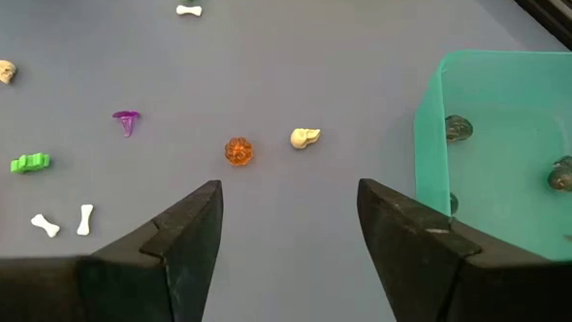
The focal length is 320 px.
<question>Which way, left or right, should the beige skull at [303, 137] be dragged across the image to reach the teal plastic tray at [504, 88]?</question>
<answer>Right.</answer>
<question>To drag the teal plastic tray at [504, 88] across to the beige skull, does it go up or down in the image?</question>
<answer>Down.</answer>
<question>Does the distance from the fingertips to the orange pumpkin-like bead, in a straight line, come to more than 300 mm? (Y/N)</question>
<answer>N.</answer>
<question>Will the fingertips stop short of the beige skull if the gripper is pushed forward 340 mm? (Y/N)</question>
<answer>N.</answer>
